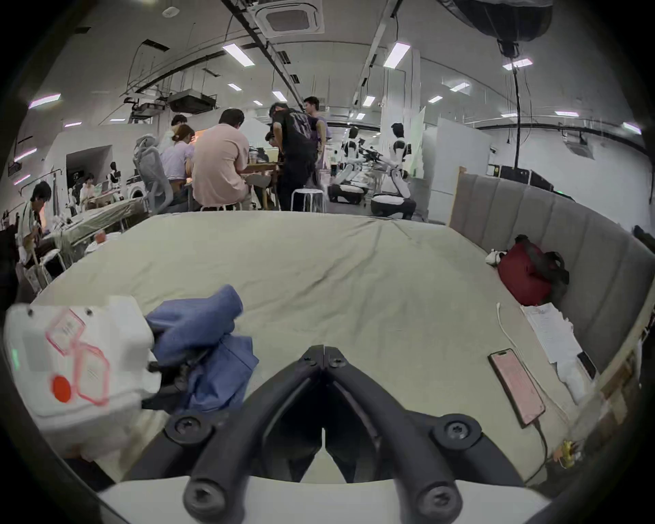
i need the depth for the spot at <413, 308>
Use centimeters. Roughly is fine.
38cm
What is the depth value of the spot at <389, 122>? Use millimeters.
4549mm
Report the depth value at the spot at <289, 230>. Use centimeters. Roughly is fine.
75cm
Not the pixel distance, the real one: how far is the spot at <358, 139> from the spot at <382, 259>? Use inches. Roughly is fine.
148in
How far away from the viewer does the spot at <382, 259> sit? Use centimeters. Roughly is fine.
57cm
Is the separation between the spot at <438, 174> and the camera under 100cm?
No
